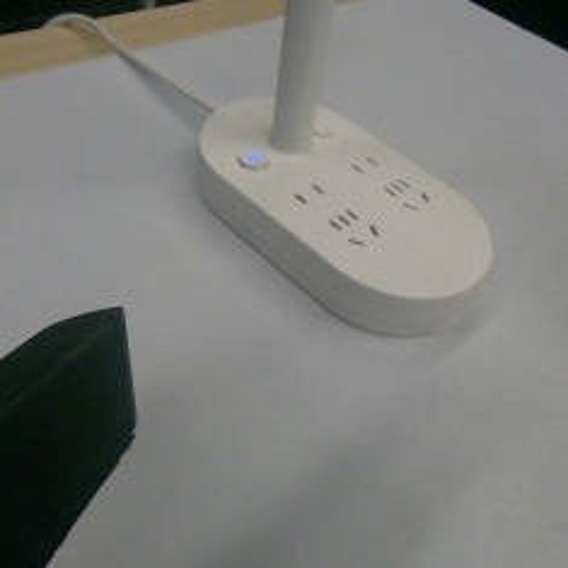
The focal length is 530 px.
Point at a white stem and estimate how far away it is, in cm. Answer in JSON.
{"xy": [300, 73], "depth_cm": 25.3}
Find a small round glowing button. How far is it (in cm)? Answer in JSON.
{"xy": [252, 158], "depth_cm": 27.5}
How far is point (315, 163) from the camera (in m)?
0.285
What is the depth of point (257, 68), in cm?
39.9
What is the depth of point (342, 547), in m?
0.193
